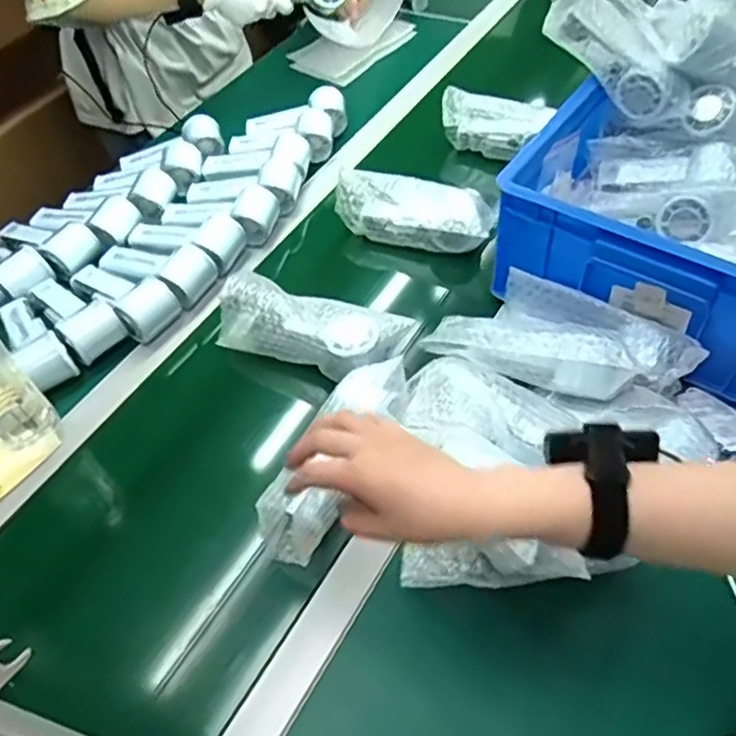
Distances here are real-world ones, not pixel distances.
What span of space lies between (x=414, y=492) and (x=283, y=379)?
400mm

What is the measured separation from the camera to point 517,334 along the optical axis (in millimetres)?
634

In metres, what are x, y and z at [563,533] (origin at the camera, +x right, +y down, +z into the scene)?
(0.114, 0.097, 0.380)

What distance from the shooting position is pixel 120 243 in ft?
2.75

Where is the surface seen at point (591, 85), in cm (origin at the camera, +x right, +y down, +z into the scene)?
(25.7, -32.4, 73.9)

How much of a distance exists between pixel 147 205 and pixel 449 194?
401 mm

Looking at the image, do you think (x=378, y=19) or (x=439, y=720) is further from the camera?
(x=378, y=19)

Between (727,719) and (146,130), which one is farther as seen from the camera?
(146,130)

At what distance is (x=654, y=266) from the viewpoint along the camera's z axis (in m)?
0.59

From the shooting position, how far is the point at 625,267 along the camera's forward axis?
2.000 feet

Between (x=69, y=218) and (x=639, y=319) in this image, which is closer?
(x=639, y=319)

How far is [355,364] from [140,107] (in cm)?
67.0

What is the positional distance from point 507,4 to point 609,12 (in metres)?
0.62

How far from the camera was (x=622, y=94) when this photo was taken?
2.370 ft

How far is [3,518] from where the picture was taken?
64.1 centimetres

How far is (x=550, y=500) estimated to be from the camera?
1.253 feet

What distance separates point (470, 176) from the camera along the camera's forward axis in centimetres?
98.7

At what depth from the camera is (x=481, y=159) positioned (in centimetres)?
95.4

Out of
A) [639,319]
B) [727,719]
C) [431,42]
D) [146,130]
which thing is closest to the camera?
[727,719]

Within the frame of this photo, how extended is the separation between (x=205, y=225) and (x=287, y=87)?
0.46 metres

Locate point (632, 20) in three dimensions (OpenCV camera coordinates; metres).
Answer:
(0.301, -0.396, 0.733)

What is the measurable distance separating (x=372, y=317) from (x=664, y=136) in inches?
15.52

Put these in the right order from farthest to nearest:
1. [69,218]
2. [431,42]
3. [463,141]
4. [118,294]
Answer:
[431,42]
[463,141]
[69,218]
[118,294]
